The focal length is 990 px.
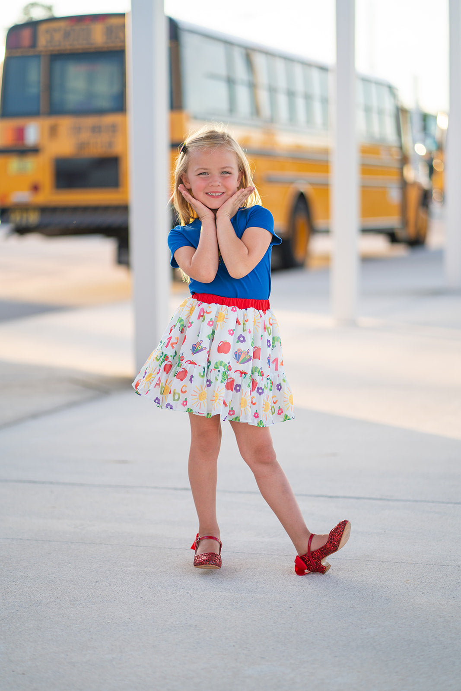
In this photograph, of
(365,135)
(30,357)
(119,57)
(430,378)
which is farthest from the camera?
(365,135)

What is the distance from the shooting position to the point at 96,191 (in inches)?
501

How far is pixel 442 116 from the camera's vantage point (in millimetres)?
26062

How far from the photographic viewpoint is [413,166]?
63.5ft

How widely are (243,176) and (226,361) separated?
60 centimetres

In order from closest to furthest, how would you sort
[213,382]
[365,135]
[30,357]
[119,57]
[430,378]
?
[213,382] < [430,378] < [30,357] < [119,57] < [365,135]

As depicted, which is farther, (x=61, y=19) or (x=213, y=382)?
(x=61, y=19)

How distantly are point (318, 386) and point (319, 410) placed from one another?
64cm

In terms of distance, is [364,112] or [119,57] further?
[364,112]

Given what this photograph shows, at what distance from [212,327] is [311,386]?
3.08 metres

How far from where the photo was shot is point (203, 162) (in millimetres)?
3053

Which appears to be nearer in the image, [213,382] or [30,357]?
[213,382]

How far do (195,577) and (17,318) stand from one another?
7213 millimetres

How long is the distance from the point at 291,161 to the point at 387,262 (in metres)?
3.26

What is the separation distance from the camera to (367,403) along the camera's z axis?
18.1 ft

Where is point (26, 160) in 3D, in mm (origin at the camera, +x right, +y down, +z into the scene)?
(-2666, -2415, 12883)

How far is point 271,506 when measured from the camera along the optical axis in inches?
123

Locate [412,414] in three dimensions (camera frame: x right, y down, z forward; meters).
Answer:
(0.96, 0.36, 5.23)

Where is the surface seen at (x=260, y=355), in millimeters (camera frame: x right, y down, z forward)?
(90, 31, 2994)

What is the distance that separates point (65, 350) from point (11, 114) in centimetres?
638

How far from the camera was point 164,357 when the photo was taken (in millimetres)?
3076

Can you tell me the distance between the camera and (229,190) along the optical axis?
3051mm

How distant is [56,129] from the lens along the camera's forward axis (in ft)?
42.0
